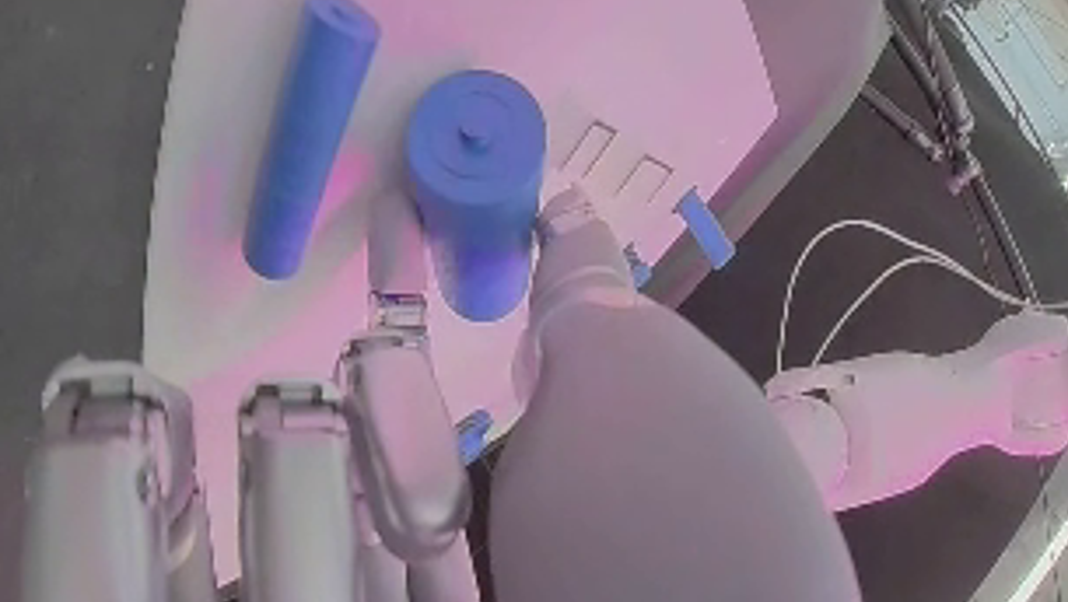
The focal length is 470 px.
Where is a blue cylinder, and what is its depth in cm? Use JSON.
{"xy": [334, 43], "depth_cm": 6.9}
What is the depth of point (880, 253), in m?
0.57
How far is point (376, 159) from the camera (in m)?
0.11
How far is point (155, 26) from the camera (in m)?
0.06
